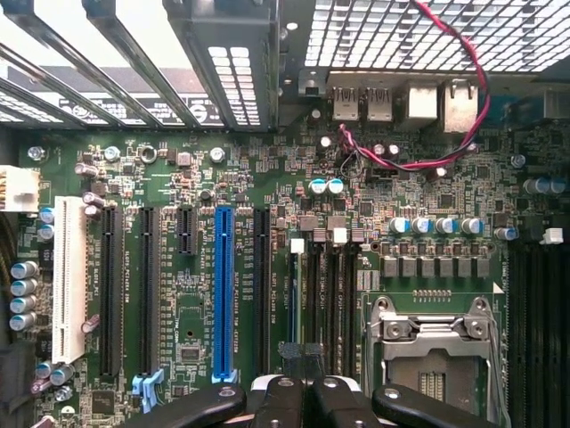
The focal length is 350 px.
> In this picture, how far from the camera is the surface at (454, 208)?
0.200 m
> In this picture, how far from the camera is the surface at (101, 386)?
0.193 m
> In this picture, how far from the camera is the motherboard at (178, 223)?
0.188 m
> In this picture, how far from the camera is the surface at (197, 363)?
0.195 m
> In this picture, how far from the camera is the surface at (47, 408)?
0.192 m
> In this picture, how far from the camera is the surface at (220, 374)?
0.185 m
